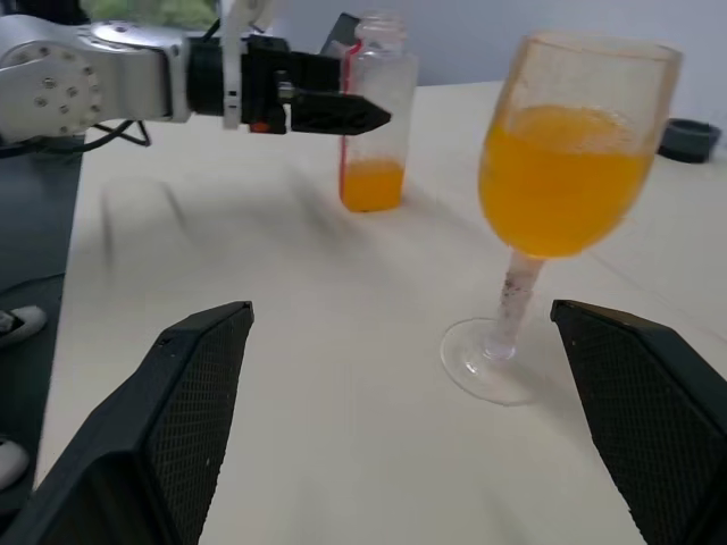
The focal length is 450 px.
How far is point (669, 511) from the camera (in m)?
0.07
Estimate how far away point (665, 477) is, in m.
0.07
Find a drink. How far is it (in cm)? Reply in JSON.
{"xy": [561, 175], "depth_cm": 17.5}
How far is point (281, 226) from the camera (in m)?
0.38
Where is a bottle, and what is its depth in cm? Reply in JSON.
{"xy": [379, 70], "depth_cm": 34.8}
